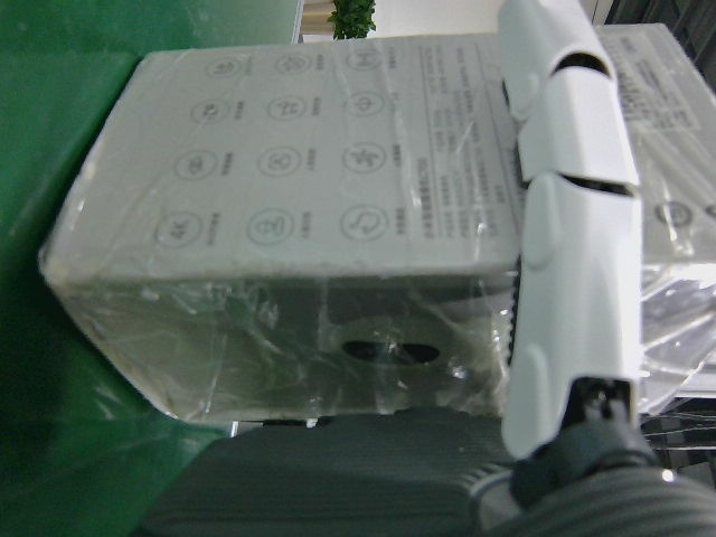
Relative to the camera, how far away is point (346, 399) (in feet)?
0.47

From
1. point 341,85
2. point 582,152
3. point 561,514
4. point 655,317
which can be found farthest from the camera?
point 341,85

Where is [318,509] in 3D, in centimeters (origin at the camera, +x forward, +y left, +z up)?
(6.8, 0.5, -3.1)

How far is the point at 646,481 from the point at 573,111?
63mm

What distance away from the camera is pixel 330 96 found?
0.444 feet

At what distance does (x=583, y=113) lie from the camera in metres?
0.09

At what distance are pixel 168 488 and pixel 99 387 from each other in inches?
2.97

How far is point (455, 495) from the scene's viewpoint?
71 millimetres

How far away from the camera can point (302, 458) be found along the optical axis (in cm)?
7.9

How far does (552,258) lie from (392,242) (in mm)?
32

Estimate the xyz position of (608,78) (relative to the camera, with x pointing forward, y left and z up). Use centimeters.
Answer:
(9.9, -4.8, 3.7)

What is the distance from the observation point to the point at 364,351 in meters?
0.12

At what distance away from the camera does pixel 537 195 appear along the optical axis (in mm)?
90

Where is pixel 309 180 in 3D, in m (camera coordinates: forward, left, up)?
(0.116, 0.011, 0.020)

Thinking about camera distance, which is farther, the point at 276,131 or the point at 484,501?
the point at 276,131

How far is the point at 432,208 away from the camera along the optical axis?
0.11 metres

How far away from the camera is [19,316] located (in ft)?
0.35

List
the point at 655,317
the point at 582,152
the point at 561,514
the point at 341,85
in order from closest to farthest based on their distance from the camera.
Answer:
the point at 561,514, the point at 582,152, the point at 655,317, the point at 341,85

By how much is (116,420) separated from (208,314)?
0.195ft

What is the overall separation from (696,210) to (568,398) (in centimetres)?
6.1

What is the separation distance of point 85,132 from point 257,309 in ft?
0.21

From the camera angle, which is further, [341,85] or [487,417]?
[341,85]

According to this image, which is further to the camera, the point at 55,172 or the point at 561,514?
the point at 55,172
